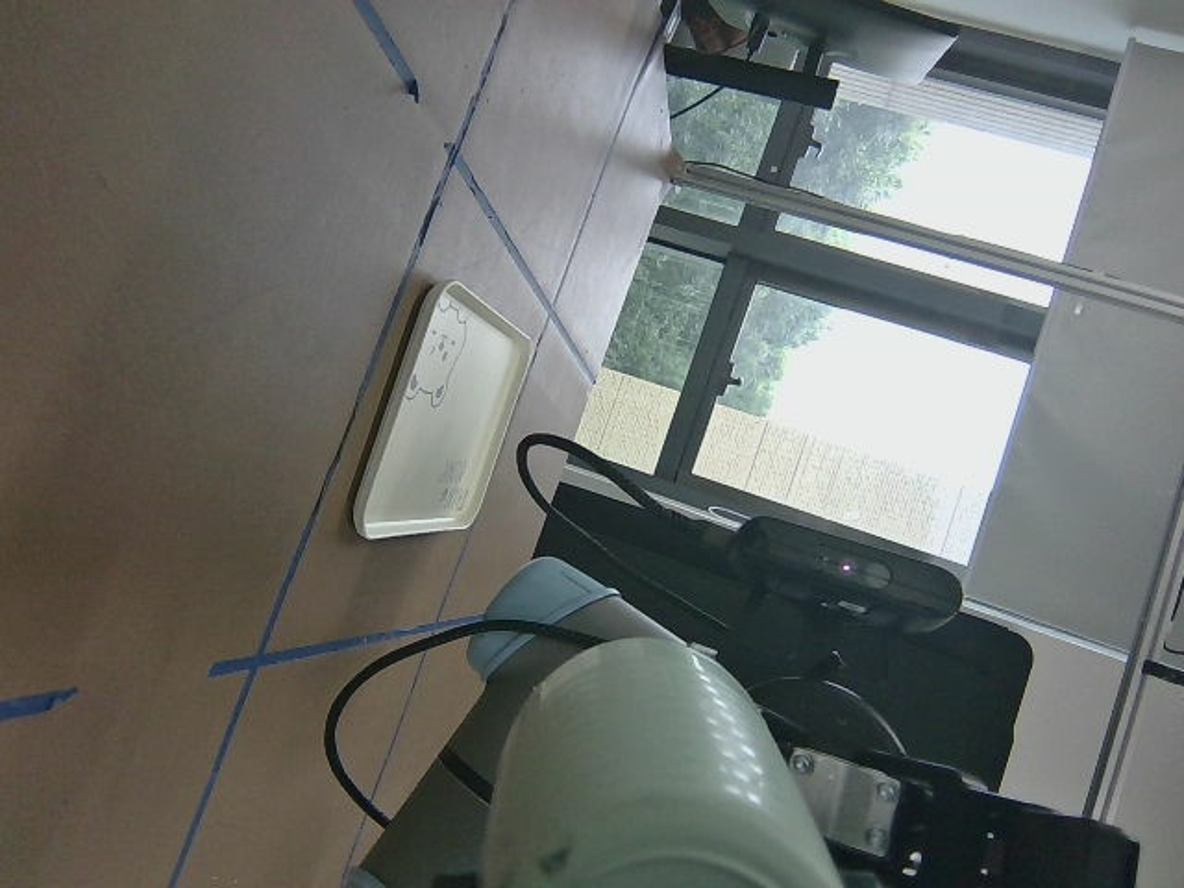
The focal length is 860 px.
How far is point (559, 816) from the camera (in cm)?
14.6
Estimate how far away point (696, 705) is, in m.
0.169
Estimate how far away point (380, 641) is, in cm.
83.6
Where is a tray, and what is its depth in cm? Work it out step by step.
Position in the image: (463, 370)
Endpoints: (406, 534), (486, 303)
Apparent size = sqrt((486 - 406)^2 + (534 - 303)^2) = 244 px
Actual size ≈ 22.6 cm
Distance = focal length * actual size / apparent size = 860 * 22.6 / 244 = 79.7 cm
